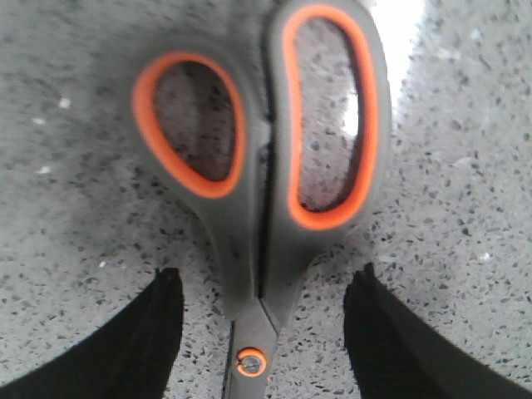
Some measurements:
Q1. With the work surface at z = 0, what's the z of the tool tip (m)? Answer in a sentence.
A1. I'd estimate 0.028 metres.

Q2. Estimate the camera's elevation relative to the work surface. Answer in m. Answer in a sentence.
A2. It's 0.130 metres up.

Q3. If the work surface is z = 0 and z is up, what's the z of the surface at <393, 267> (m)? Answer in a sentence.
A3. Its height is 0.000 metres.

